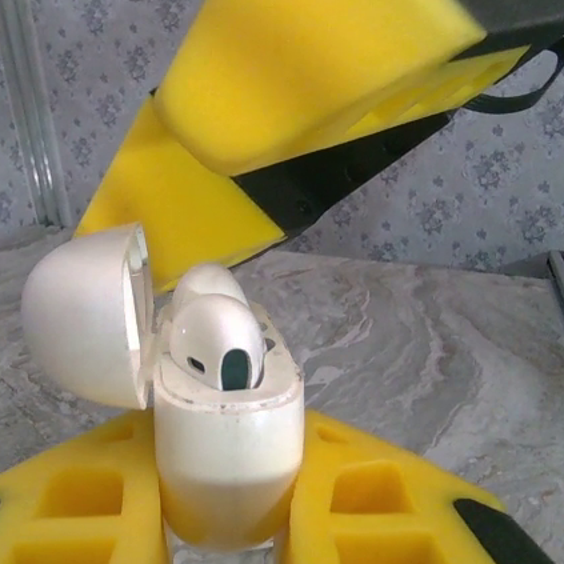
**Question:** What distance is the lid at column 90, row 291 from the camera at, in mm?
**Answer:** roughly 66 mm

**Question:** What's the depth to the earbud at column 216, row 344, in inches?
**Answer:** roughly 2.6 in

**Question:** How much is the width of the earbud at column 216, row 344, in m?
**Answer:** roughly 0.013 m

